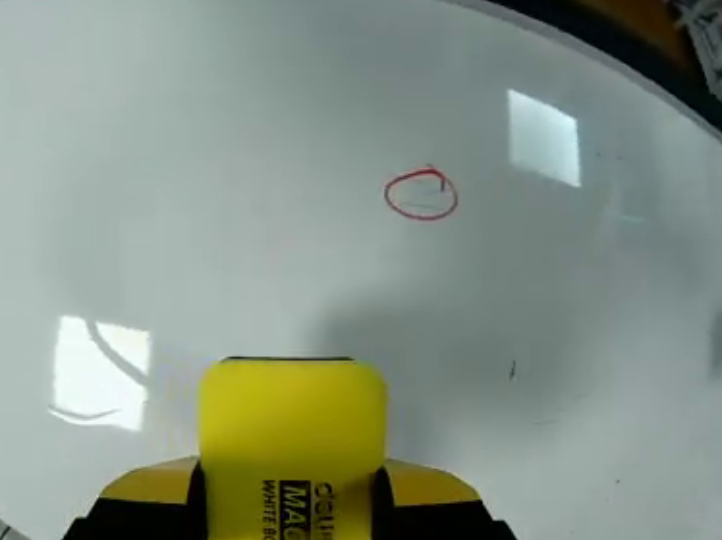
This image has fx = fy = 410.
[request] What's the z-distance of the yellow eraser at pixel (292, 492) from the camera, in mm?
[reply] Approx. 88mm.
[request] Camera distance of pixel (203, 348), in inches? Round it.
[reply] Approx. 7in.
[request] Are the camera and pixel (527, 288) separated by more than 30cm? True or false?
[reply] False.
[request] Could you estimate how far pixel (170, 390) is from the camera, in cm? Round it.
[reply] Approx. 18cm.
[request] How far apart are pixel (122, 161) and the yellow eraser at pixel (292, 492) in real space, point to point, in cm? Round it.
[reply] Approx. 18cm.
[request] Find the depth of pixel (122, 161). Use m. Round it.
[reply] Approx. 0.18m.
